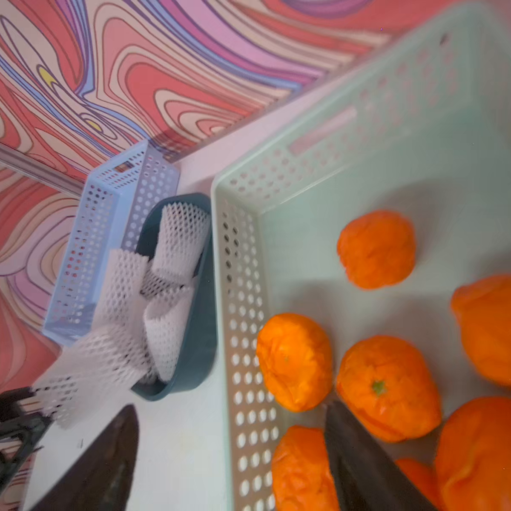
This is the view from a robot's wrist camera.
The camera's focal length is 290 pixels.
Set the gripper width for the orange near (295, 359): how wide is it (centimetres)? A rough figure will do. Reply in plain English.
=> From the image, the width of the orange near (295, 359) is estimated at 6cm.
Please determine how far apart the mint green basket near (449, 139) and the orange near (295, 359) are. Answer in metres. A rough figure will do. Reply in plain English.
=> A straight line from the mint green basket near (449, 139) to the orange near (295, 359) would be 0.23m long.
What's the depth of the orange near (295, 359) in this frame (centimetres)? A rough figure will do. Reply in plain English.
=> From the viewpoint of this photo, the orange near (295, 359) is 24cm away.
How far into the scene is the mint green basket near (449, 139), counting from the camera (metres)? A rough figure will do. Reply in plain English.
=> The camera sees the mint green basket near (449, 139) at a depth of 0.26m.
